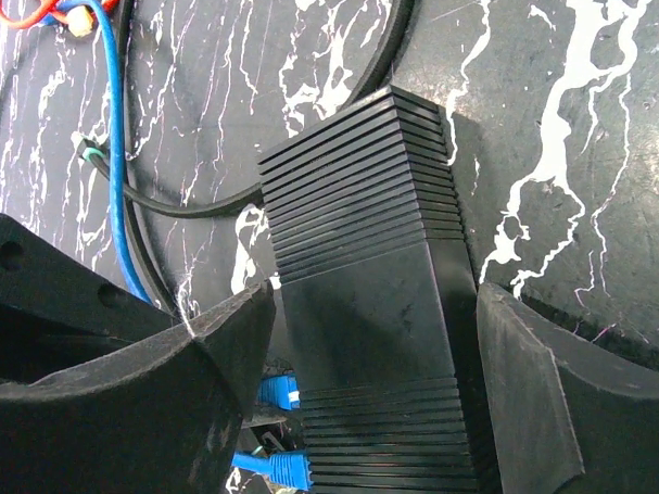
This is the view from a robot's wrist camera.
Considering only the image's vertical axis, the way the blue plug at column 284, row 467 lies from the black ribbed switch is down.
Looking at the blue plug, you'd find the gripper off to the right in this shot.
